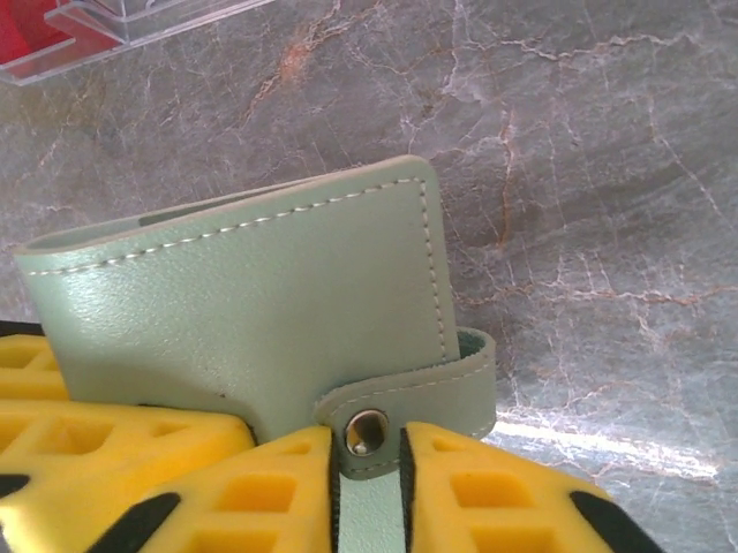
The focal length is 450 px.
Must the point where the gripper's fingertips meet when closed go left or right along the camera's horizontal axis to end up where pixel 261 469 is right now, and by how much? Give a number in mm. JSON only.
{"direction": "left", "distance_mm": 18}

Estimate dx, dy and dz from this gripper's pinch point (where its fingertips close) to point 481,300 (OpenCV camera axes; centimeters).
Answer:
(3.6, -2.6, 5.8)

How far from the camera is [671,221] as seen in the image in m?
0.123

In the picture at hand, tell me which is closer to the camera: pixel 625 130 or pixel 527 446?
pixel 625 130

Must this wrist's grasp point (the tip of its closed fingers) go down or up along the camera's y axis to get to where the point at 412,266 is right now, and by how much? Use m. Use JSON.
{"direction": "up", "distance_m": 0.036}

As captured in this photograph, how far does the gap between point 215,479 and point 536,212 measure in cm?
11.4

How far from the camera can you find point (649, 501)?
13.8cm

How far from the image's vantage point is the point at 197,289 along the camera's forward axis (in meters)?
0.076

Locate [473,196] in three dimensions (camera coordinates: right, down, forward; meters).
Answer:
(0.032, -0.025, 0.146)

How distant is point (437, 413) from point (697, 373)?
3.35 inches

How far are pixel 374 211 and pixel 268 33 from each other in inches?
5.04

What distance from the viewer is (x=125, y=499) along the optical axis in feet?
0.229

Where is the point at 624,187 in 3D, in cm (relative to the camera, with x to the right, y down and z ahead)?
(7.1, -2.4, 12.6)

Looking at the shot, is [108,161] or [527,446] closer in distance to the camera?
[527,446]

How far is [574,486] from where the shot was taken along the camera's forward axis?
64 mm

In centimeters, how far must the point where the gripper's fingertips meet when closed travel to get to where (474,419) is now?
2.2

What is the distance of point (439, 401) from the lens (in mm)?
93

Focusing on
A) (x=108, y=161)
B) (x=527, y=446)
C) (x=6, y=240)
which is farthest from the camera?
(x=6, y=240)

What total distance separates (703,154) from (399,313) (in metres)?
0.096

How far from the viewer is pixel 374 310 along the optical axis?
84 mm

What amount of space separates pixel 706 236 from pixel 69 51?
0.267m

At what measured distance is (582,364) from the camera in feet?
0.459

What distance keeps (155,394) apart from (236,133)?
0.426ft

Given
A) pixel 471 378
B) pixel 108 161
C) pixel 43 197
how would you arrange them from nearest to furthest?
pixel 471 378
pixel 108 161
pixel 43 197

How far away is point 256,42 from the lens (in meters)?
0.173

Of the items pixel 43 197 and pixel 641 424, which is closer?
pixel 641 424

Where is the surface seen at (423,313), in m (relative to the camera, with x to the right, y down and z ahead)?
(0.010, 0.008, 0.087)
